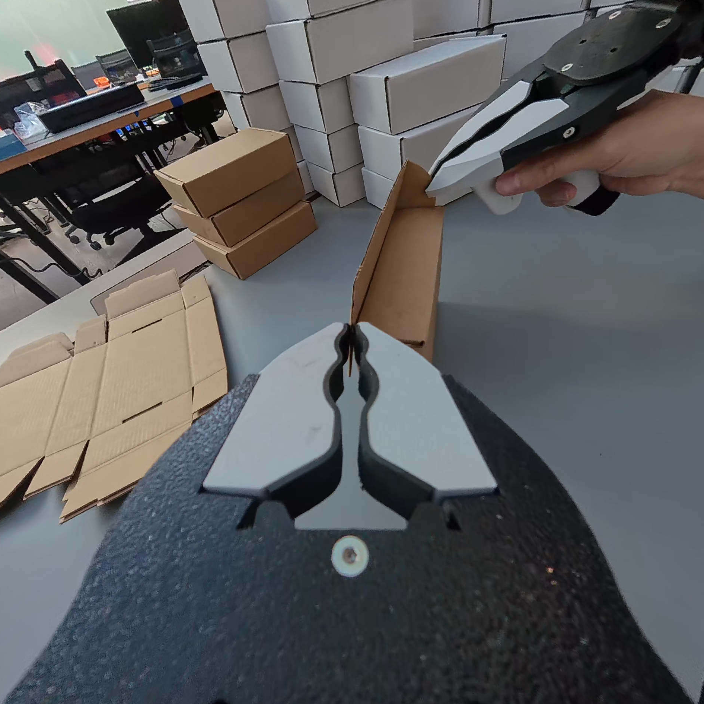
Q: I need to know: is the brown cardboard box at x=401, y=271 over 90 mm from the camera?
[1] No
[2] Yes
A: [2] Yes
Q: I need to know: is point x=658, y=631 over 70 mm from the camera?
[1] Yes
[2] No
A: [1] Yes
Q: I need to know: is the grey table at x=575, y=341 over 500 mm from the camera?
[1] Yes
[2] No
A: [2] No
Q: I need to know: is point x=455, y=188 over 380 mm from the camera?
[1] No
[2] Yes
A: [1] No
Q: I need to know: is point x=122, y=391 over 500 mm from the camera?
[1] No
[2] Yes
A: [1] No
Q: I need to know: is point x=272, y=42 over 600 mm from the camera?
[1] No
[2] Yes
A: [1] No
